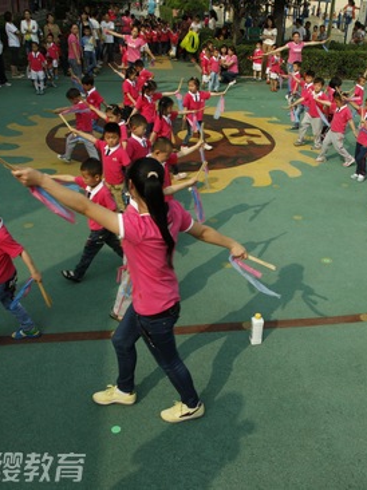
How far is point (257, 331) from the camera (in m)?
4.711
